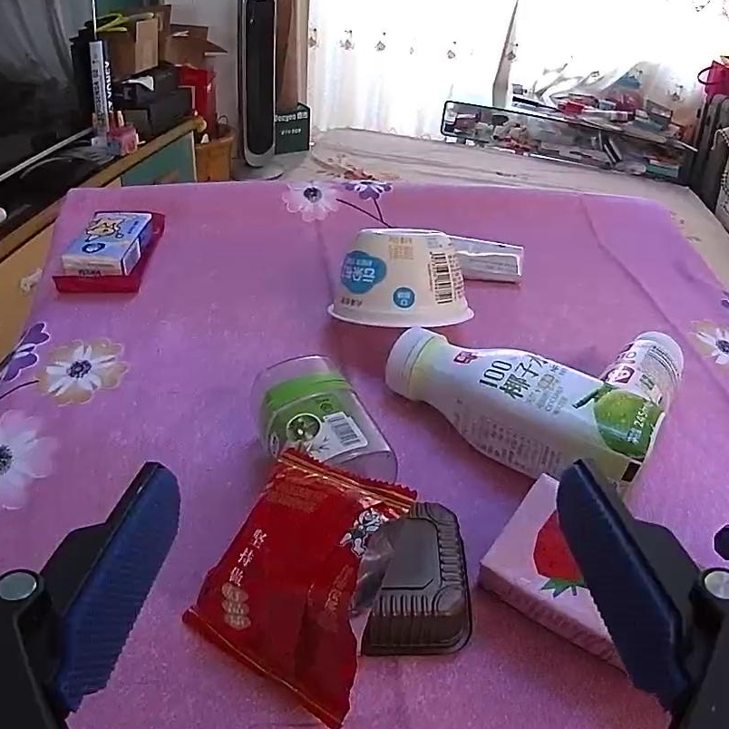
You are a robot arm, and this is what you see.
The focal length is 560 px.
<question>Suppose each object is pasted where the other one was. Is the paper cup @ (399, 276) now to the right or left of the white bottle @ (529, 411)?</question>
<answer>Right.</answer>
<question>If someone at the camera is told to take the rightmost of the two, which do they pick, the white bottle @ (529, 411) or the paper cup?</question>
<answer>The white bottle.</answer>
